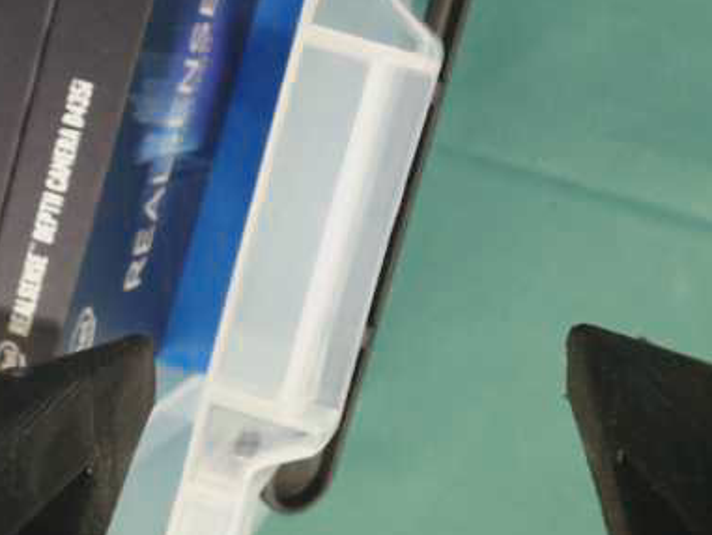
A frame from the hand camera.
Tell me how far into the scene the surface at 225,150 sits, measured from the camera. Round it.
about 14 inches

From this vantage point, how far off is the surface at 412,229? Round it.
about 15 inches

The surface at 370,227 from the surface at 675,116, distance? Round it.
about 7 inches

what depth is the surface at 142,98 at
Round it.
about 11 inches

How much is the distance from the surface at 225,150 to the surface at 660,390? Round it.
about 10 inches

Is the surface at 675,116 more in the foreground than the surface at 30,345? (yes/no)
no

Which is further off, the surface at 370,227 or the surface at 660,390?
the surface at 370,227

